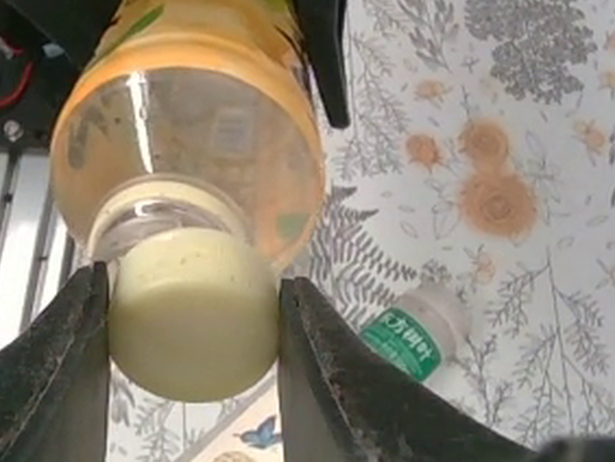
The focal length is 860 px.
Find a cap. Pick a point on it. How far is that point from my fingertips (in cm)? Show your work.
Where the fingertips would meet: at (199, 294), depth ≈ 14.9 cm
Cap: at (193, 312), depth ≈ 13.6 cm
Ahead = object depth - fingertip depth = 13.6 - 14.9 = -1.3 cm
Right of the fingertips ≈ -0.1 cm
Down from the fingertips ≈ 0.1 cm
Distance = √(ahead² + right² + down²) = √((-1.3)² + (-0.1)² + 0.1²) = 1.3 cm
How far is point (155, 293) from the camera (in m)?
0.135
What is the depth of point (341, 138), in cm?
54.7
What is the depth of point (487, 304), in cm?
49.2
